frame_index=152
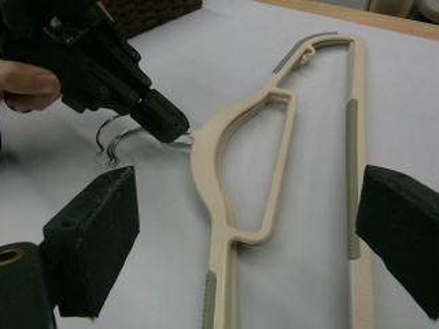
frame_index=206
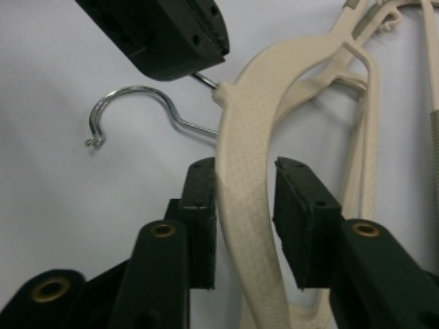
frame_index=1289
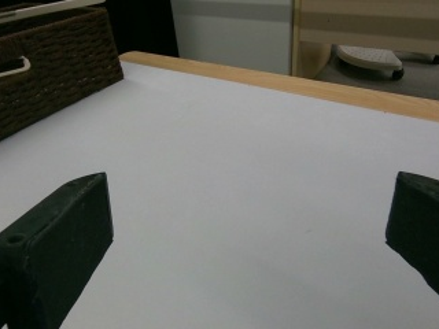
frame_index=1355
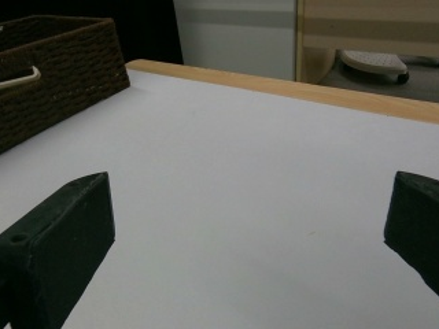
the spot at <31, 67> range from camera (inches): 17
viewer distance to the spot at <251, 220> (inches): 11
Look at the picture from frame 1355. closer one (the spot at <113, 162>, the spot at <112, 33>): spot at <113, 162>
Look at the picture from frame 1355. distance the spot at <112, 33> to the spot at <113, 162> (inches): 10
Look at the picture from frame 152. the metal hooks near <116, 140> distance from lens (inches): 11
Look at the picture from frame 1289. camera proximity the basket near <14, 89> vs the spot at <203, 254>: spot at <203, 254>
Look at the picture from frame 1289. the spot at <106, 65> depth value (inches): 20
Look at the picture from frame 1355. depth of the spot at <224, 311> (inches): 8
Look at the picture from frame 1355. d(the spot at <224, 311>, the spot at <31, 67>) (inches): 16
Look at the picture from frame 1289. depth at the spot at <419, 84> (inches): 63
